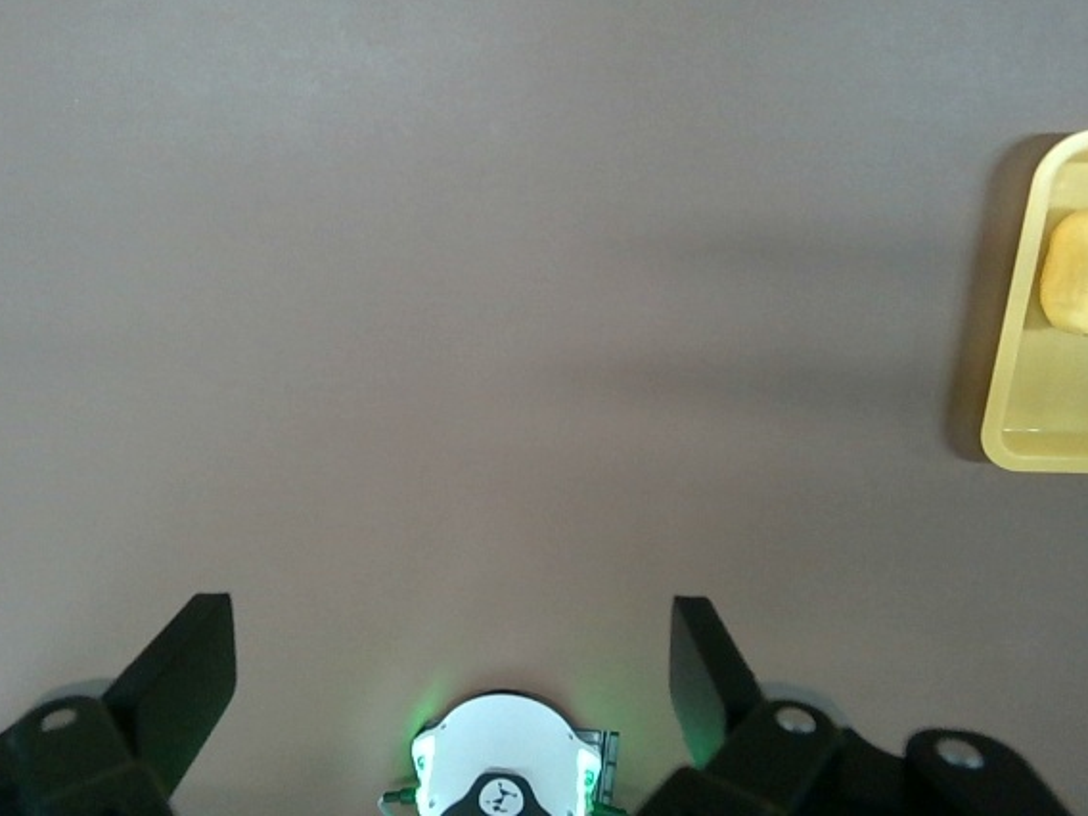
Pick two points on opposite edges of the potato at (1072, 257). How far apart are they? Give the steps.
True size: about 8.6 cm
Opposite edges: (1072, 213), (1072, 332)
Apparent size = 332 - 213 = 119 px
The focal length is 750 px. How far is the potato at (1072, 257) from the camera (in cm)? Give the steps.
Distance = focal length * true size / apparent size = 750 * 8.6 / 119 = 54.2 cm
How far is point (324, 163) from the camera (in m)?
0.581
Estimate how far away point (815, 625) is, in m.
0.657
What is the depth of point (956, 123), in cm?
53.7
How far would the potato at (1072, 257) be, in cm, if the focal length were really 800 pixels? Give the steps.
Distance = focal length * true size / apparent size = 800 * 8.6 / 119 = 57.8 cm
